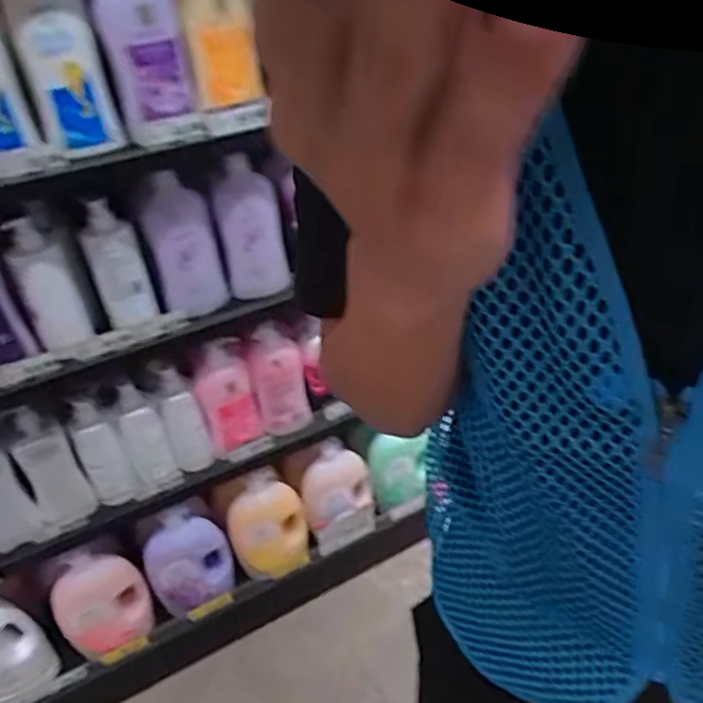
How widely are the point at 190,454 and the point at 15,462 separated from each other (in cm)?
29.6

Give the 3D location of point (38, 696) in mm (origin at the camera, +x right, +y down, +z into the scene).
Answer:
(-633, 700, 1324)

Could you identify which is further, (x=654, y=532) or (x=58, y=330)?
(x=58, y=330)

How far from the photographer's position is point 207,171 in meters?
1.084

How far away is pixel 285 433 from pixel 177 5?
0.788m

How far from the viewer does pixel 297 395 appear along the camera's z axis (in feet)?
4.435

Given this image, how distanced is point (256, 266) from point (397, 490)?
695 millimetres

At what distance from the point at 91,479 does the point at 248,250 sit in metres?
0.518

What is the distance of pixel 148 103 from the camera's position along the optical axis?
92.7cm

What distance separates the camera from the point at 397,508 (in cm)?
157.2

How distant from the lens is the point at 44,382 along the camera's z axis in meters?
1.070

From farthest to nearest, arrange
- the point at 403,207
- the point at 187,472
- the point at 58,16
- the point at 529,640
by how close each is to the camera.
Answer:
the point at 187,472, the point at 58,16, the point at 529,640, the point at 403,207

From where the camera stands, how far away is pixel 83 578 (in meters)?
1.280

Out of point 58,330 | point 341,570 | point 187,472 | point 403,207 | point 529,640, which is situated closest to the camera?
point 403,207

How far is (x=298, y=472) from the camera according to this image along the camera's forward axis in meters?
1.464

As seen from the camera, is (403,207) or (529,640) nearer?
(403,207)

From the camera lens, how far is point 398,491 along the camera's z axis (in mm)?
1567

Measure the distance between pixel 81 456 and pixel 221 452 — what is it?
25.2 centimetres

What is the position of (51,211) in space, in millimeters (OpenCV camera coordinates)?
(-441, -206, 992)

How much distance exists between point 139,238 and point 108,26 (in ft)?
0.968

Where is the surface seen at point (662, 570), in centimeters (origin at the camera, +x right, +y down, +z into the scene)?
(16.4, 11.5, 33.3)

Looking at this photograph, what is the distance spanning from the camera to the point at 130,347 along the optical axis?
1124mm

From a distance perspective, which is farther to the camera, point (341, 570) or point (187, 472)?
point (341, 570)
